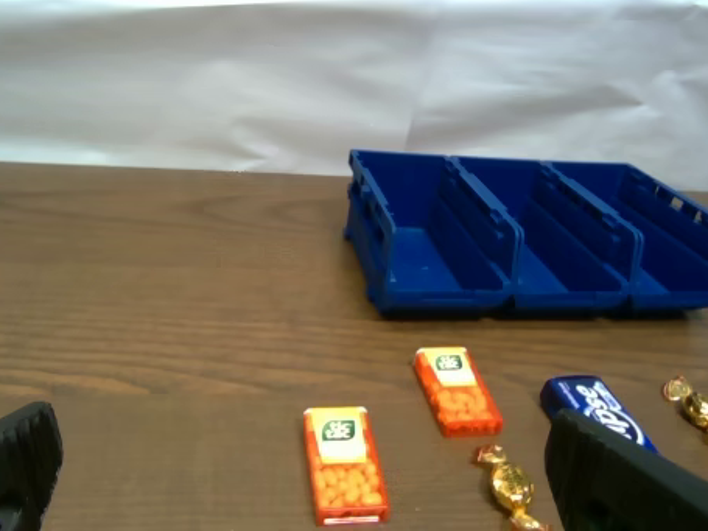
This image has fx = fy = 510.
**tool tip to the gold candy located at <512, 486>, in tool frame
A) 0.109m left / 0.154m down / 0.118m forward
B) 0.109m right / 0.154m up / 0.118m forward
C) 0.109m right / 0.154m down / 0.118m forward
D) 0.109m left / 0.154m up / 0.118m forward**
C)

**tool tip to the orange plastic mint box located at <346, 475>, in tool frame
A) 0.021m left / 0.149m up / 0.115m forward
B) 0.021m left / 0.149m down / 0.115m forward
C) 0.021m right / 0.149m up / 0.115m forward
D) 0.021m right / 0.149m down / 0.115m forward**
D)

